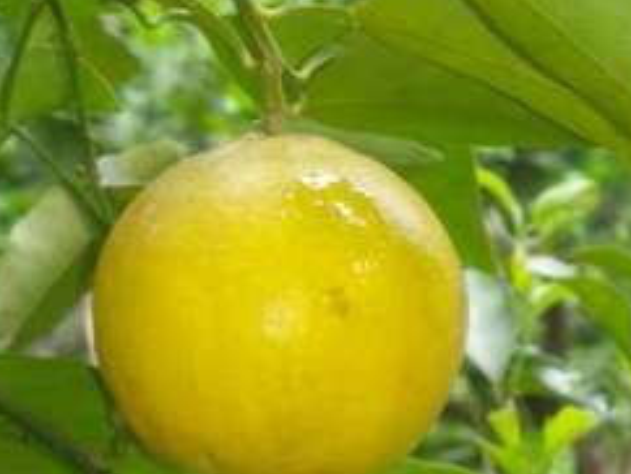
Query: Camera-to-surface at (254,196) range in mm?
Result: It's 375 millimeters away.
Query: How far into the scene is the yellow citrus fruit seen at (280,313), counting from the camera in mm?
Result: 369 millimeters or so.
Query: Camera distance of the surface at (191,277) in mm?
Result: I'd say 371 millimeters.
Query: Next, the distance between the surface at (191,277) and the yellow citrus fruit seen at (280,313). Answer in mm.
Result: I'd say 15 millimeters.
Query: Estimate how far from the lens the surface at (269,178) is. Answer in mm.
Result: Approximately 377 millimeters.
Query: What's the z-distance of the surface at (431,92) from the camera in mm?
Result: 412 millimeters or so.
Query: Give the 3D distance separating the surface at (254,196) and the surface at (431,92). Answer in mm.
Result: 50 millimeters or so.
